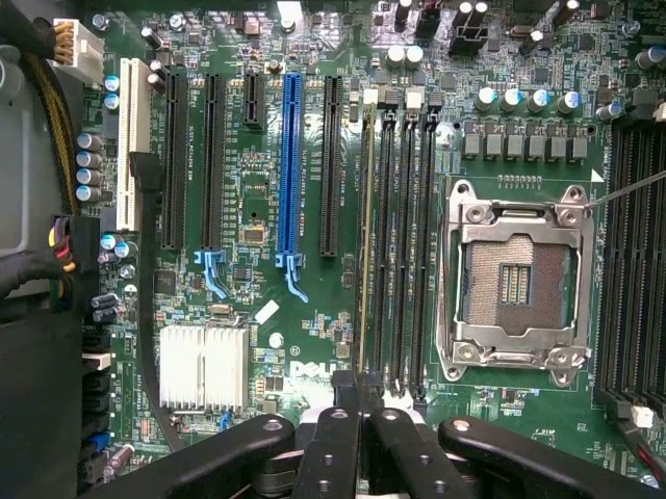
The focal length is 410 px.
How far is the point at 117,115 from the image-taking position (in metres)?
0.209

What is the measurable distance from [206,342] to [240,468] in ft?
0.415

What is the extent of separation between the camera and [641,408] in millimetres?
190

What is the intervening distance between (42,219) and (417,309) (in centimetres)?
19.3

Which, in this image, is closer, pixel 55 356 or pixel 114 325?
pixel 55 356

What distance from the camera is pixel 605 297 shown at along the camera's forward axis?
20.2 centimetres

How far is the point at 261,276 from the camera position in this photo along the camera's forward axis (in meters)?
0.213

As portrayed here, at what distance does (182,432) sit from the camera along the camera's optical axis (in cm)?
21.6

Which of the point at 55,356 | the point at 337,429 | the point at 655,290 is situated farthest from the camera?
the point at 655,290

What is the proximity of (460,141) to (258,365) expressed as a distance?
154mm

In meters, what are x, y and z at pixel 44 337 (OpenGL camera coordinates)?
(-0.123, -0.036, -0.174)

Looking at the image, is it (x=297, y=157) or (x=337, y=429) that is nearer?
(x=337, y=429)

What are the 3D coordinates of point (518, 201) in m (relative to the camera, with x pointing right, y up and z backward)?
(0.093, 0.027, -0.204)

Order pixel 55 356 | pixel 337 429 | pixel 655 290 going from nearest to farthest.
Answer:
pixel 337 429, pixel 55 356, pixel 655 290

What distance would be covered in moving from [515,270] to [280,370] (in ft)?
0.428

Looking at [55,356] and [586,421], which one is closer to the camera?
[55,356]

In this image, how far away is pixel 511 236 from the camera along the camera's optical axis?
20.2cm

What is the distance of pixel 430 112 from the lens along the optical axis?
0.635 feet

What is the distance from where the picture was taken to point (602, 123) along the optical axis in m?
0.201

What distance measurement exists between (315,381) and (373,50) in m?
0.172

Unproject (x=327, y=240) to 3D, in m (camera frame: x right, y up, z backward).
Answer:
(-0.002, 0.007, -0.207)

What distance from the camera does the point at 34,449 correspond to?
17.1 cm

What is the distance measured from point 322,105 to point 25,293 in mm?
161
